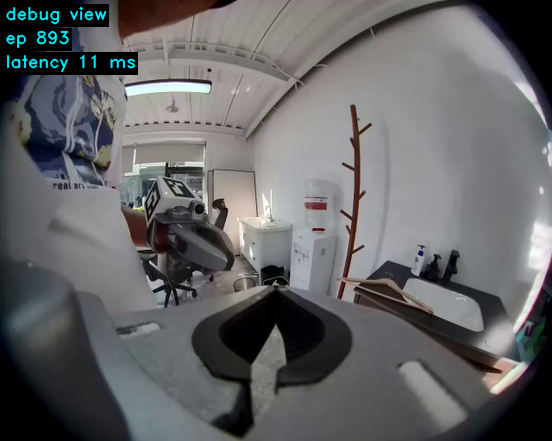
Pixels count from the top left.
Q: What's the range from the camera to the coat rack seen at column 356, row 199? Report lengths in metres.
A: 0.65
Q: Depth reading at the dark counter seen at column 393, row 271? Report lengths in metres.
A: 0.58
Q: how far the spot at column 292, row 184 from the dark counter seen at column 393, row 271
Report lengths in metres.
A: 1.36
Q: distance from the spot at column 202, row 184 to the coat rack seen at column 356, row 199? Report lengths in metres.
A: 3.24
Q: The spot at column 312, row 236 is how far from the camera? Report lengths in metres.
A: 1.02
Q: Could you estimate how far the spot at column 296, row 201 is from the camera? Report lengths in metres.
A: 1.58
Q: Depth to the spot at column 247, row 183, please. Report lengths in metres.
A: 2.70
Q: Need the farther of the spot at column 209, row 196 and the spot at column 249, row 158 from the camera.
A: spot at column 249, row 158
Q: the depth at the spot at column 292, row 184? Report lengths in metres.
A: 1.62
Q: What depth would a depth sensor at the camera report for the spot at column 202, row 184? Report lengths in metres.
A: 2.85
